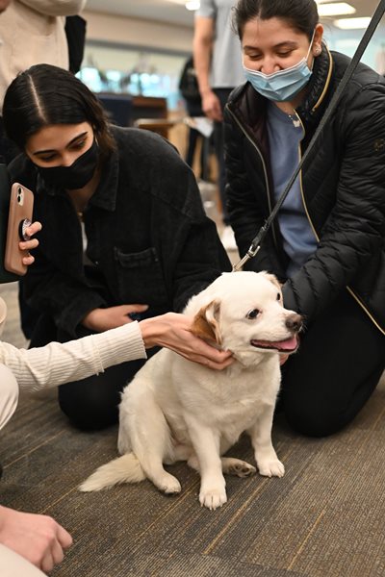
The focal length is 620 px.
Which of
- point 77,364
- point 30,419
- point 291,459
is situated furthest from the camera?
point 30,419

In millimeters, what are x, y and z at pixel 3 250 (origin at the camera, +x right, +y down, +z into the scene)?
(-437, -88, 1422)

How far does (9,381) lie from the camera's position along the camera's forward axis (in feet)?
3.74

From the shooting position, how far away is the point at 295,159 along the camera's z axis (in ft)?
6.02

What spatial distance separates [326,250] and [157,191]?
0.52m

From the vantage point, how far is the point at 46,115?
150 centimetres

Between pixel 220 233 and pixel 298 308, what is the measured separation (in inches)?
124

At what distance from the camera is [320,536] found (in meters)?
1.29

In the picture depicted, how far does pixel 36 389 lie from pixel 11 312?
187 centimetres

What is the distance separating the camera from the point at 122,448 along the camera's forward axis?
1.66 meters

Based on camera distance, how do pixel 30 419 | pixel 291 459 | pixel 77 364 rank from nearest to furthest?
pixel 77 364 → pixel 291 459 → pixel 30 419

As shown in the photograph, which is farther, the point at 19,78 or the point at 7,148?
the point at 7,148

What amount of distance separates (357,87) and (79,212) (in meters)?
0.85

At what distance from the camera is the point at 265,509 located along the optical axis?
1409 millimetres

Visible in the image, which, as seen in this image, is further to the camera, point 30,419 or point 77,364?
point 30,419

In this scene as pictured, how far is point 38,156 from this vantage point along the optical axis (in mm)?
1584

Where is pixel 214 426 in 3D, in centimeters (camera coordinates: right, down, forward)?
(5, 33, 149)

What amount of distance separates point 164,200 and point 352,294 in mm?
612

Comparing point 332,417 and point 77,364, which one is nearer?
point 77,364

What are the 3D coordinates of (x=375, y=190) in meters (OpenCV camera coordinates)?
(0.49, -0.26, 1.64)

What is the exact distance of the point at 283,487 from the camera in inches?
59.1

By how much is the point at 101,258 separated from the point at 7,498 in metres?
0.72

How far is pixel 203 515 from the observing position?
1404mm
